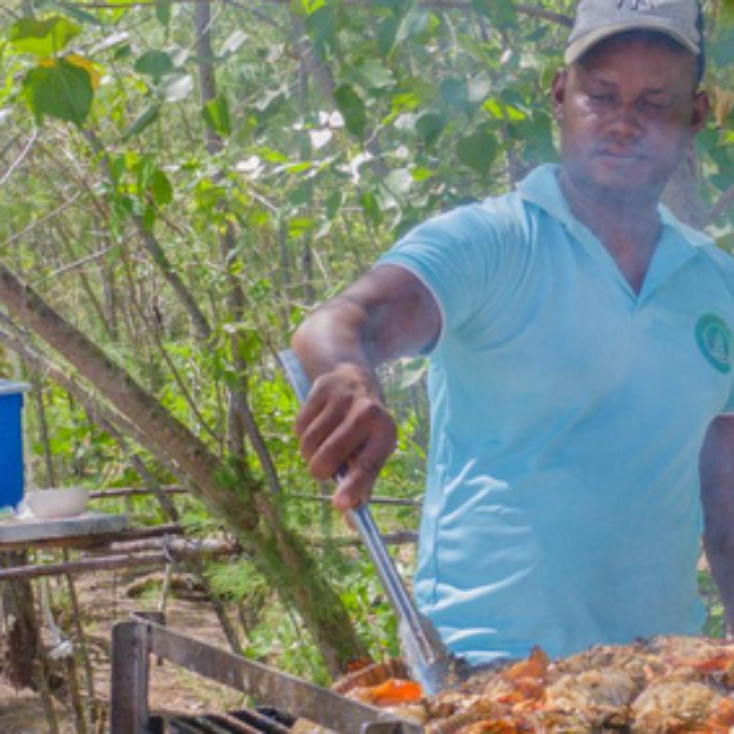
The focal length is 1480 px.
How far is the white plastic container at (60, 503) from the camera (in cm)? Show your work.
Endpoints: (22, 505), (88, 501)
Actual span: about 24.3 cm
Apparent span = sqrt((88 - 22)^2 + (505 - 501)^2) = 66 px
Distance from the camera = focal length * actual span / apparent span = 1480 * 24.3 / 66 = 544.9 cm
